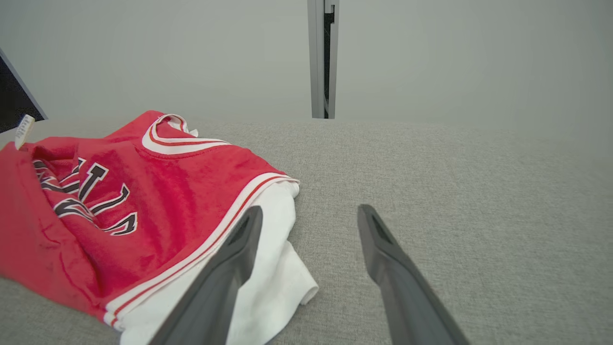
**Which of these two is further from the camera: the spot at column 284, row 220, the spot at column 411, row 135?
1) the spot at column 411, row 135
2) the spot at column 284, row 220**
1

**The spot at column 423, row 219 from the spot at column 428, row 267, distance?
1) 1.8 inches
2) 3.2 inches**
1

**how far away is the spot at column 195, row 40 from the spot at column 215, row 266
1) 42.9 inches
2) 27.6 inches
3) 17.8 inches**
2

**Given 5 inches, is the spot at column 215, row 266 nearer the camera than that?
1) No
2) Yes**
2

